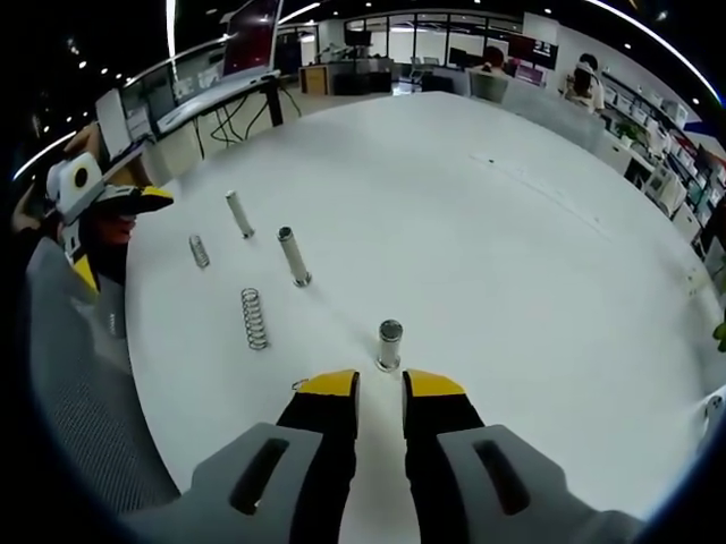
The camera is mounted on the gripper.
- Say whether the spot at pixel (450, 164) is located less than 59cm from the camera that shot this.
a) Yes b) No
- a) Yes
